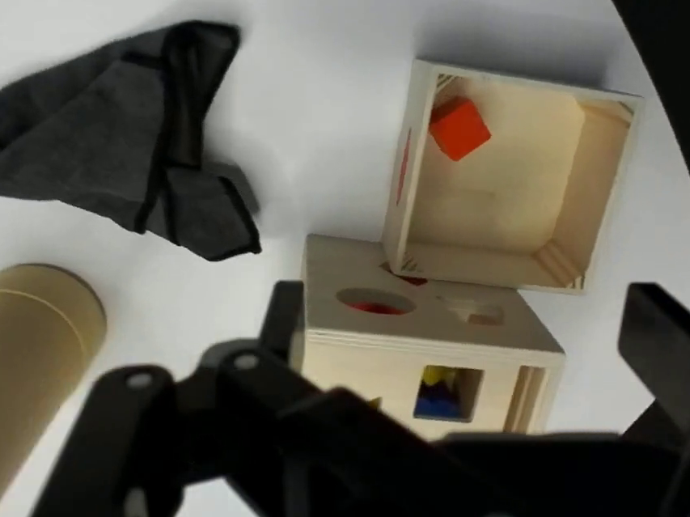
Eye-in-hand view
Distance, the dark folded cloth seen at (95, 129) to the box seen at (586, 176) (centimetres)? Approximately 32 cm.
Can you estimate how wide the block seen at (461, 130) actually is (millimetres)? Looks like 34 mm.
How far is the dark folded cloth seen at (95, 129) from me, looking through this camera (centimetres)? 35 cm, roughly.
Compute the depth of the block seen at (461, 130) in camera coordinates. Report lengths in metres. The depth is 0.39 m.
